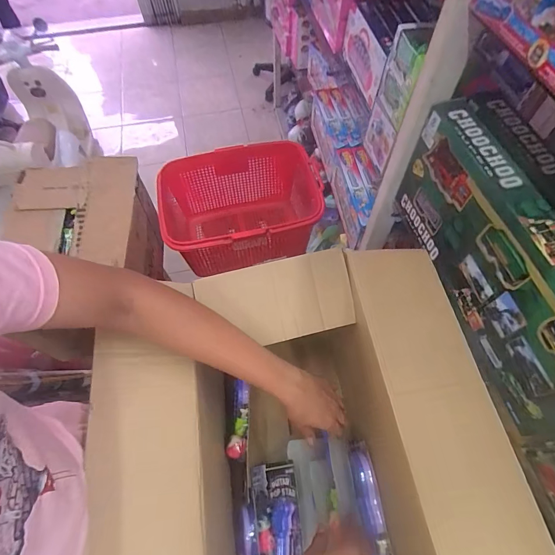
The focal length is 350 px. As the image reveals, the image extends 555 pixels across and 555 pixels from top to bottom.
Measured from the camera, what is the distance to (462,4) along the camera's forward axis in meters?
0.478

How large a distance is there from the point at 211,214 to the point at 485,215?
74.1cm

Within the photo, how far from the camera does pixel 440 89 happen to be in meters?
0.579

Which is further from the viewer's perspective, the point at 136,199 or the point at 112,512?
the point at 136,199

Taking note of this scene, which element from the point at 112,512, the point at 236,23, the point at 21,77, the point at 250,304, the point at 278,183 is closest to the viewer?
the point at 112,512

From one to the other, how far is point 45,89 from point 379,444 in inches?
85.13

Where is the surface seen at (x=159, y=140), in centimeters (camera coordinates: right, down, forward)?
(-78.3, -91.1, 231.0)

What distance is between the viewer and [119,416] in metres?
0.443

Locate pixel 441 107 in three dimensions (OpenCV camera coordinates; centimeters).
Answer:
(29.1, -30.1, 61.4)

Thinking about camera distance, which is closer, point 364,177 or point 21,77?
point 364,177

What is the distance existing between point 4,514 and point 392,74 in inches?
34.90

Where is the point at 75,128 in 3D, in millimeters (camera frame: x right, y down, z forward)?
(-1128, -832, 1939)

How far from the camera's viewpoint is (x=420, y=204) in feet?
2.406

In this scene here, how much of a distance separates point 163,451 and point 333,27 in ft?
3.758

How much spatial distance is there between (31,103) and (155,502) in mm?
2139

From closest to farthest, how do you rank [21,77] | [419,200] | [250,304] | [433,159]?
[250,304], [433,159], [419,200], [21,77]

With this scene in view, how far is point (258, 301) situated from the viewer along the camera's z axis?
0.582 m

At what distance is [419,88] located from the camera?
23.89 inches

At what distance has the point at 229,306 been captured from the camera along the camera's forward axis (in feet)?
1.910

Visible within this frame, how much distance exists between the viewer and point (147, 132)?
223.6 cm

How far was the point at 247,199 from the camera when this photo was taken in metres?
1.047

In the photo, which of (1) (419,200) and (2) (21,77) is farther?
(2) (21,77)

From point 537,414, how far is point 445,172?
0.431 metres
